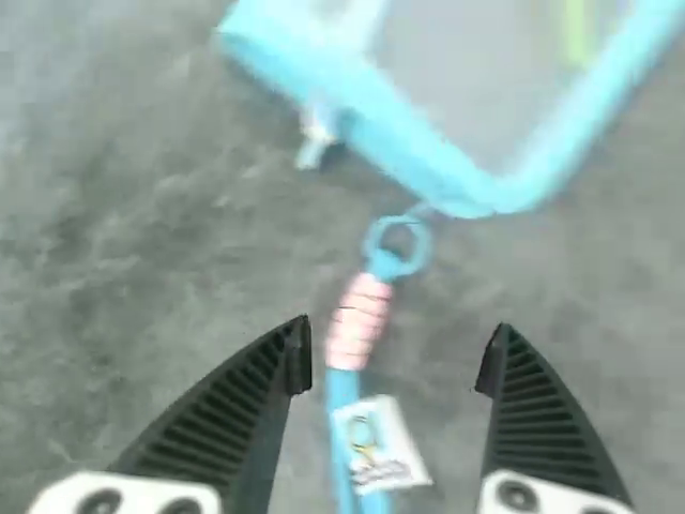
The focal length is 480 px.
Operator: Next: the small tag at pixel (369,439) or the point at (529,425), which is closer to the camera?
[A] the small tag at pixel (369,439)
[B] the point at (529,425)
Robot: B
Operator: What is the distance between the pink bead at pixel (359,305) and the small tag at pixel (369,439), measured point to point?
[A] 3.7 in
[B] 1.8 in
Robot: B
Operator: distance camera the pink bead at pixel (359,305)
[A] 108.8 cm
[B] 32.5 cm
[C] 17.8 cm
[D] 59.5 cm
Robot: C
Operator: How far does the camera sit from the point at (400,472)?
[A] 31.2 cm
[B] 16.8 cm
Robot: B
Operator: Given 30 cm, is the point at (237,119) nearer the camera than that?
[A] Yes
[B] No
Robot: A
